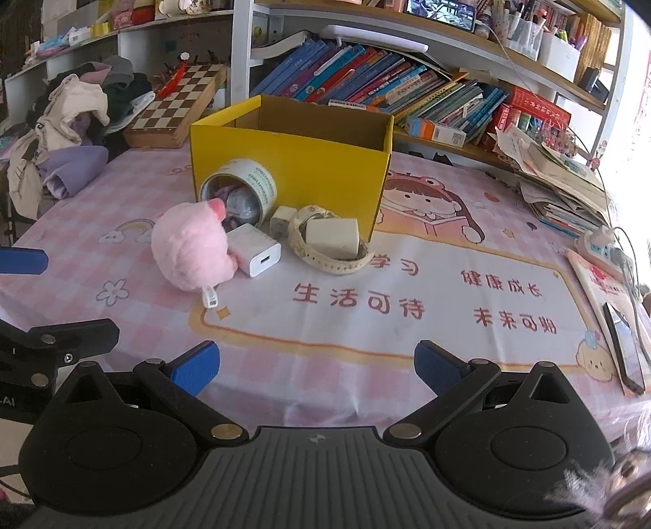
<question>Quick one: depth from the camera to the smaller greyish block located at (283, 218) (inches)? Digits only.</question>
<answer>13.5</answer>
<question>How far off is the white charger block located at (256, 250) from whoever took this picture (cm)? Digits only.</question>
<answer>29.6</answer>
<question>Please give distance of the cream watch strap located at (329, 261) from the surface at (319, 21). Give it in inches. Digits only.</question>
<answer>31.2</answer>
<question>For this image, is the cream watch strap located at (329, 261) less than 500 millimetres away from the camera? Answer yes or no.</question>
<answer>yes</answer>
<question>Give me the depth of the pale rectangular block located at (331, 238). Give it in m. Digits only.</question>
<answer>0.306</answer>
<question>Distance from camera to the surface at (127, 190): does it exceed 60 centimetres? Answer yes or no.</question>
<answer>no</answer>
